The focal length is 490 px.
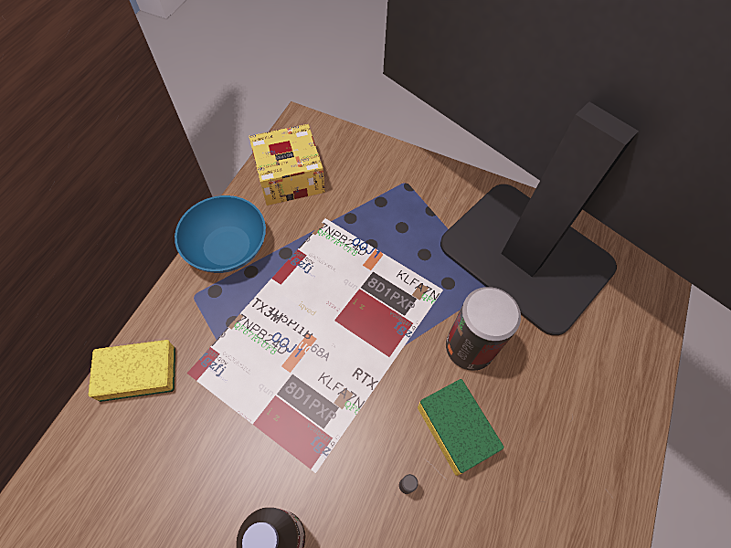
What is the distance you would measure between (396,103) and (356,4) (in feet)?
2.04

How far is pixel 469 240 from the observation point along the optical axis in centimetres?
72.2

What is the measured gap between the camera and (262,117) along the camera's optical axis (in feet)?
5.95

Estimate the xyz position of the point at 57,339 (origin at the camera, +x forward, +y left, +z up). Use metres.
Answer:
(0.995, 0.631, -0.134)

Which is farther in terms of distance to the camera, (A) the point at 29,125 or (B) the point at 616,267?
(A) the point at 29,125

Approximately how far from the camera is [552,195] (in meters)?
0.56

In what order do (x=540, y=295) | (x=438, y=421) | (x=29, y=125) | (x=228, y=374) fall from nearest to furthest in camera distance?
(x=438, y=421)
(x=228, y=374)
(x=540, y=295)
(x=29, y=125)

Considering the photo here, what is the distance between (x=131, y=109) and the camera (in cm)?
94.2

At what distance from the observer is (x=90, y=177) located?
0.91m

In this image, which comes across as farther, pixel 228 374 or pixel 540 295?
pixel 540 295

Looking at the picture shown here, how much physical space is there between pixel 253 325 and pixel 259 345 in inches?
1.21

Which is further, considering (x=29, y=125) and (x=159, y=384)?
(x=29, y=125)

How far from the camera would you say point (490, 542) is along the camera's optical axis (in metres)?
0.55

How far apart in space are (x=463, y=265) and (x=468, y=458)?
269 mm

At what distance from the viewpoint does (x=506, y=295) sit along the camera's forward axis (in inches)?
21.92

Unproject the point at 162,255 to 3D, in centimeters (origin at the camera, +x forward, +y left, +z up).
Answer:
(122.5, 51.2, 4.7)

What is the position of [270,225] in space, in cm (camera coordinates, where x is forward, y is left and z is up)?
(73.9, 14.5, 7.4)

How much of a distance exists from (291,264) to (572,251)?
16.24 inches

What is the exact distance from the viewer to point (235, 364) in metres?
0.64

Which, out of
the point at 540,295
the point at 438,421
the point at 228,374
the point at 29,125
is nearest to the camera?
the point at 438,421

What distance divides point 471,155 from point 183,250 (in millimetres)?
1305

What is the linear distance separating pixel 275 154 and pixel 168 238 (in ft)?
2.04

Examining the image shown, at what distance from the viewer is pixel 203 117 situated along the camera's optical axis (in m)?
1.81
